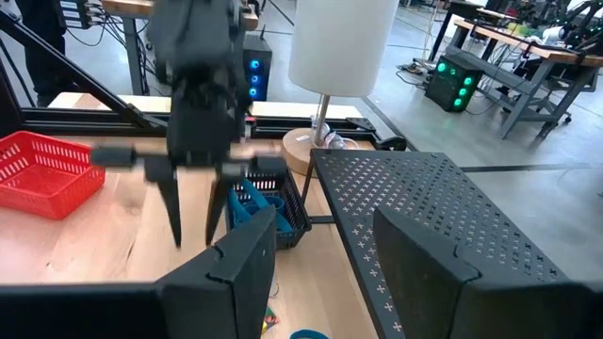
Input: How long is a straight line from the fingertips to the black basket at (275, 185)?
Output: 0.426 m
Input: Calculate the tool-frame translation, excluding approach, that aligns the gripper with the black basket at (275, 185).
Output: 0.054 m left; 0.159 m down
